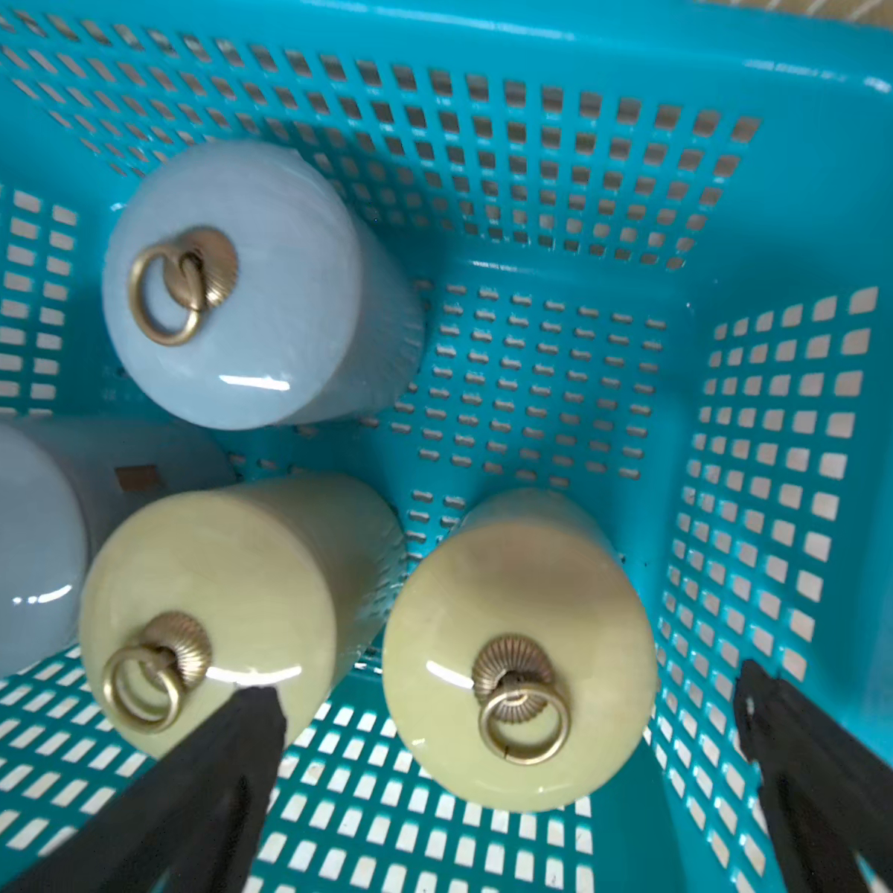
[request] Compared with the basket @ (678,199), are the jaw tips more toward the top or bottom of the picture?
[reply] bottom
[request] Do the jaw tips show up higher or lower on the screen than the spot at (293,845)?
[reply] higher
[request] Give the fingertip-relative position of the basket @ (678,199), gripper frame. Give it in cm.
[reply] right by 5.8 centimetres, up by 8.0 centimetres, forward by 12.5 centimetres
